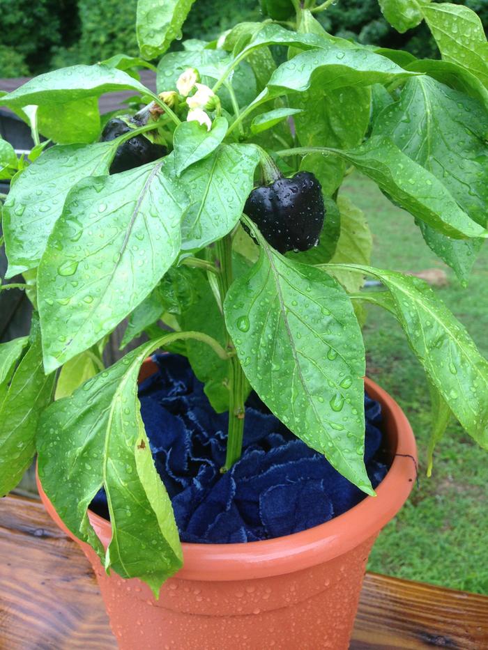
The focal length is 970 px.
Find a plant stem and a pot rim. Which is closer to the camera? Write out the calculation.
Plant stem: pixel (232, 364), depth ≈ 77.1 cm
Pot rim: pixel (310, 538), depth ≈ 70.0 cm
Comparison: 70.0 < 77.1
Closer: pot rim
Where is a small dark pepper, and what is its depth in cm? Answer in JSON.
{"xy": [288, 212], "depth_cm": 65.2}
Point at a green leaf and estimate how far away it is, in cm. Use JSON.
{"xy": [286, 361], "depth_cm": 63.9}
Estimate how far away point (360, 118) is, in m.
0.706
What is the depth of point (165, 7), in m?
0.700
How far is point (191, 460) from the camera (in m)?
0.845
